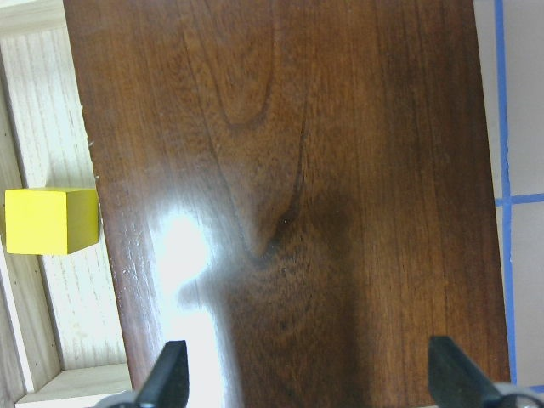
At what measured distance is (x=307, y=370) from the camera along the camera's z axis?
280 mm

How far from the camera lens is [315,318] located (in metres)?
0.28

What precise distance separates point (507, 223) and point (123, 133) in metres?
0.44

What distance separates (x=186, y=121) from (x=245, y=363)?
173mm

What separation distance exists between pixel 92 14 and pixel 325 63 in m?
0.15

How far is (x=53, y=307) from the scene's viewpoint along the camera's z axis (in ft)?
1.20

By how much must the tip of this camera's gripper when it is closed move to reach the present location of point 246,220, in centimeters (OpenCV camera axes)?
(-3.2, -4.7, 10.9)

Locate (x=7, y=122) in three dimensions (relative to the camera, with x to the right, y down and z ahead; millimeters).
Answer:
(-238, -71, 346)

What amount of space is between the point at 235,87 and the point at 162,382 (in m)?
0.20

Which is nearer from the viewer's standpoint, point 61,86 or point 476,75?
point 476,75

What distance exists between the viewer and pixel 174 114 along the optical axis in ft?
0.86

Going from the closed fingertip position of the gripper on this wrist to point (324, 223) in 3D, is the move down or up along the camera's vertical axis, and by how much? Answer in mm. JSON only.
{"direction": "up", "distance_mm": 45}

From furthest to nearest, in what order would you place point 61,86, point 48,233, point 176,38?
point 61,86 > point 48,233 > point 176,38

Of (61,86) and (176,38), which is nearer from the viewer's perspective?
(176,38)

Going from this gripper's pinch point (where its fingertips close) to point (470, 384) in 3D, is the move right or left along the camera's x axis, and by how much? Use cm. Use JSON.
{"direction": "right", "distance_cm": 4.4}

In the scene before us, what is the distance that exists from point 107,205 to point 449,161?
0.23 m

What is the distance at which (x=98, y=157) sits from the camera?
26.1 centimetres

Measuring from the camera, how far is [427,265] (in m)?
0.27

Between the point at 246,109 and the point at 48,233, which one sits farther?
the point at 48,233

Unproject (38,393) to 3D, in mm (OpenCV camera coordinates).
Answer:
(-204, 164, 337)

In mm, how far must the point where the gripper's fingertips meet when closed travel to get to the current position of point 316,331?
122

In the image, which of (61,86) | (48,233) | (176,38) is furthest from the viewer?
(61,86)

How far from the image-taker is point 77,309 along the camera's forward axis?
0.36 m

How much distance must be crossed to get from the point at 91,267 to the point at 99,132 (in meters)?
0.16

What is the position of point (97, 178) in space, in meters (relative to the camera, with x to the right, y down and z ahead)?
(-0.119, -0.016, 0.262)

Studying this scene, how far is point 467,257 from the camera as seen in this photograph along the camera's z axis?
0.882ft

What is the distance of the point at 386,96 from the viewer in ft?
0.86
